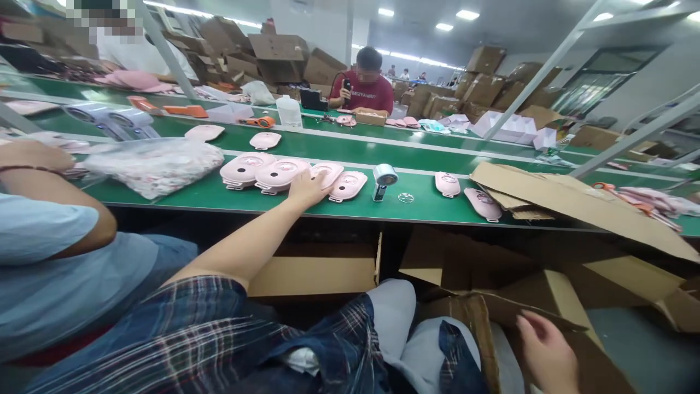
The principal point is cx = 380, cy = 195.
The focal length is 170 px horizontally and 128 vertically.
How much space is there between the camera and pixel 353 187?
1.705 feet

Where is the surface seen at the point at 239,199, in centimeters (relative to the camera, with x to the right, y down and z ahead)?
(-38.4, 1.4, 46.3)

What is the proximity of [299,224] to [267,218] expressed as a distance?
468mm

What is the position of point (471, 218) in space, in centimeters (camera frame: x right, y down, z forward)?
(28.5, 9.4, 52.9)

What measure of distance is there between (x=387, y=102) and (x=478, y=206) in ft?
4.852

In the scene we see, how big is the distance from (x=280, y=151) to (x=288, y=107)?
25.6 cm

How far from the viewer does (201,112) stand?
2.553 feet

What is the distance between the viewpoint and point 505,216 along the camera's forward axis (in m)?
0.559

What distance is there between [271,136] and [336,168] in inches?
16.85

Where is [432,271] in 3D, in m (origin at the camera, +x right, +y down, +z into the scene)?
(0.225, 0.436, 0.736)

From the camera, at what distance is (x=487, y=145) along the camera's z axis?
1432mm

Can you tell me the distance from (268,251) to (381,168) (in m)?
0.336

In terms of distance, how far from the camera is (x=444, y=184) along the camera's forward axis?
62.2cm

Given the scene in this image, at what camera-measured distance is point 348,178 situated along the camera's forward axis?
0.544m

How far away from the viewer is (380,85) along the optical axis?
4.539 ft

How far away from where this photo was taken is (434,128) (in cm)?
132.5

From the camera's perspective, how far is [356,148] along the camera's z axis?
1510 mm
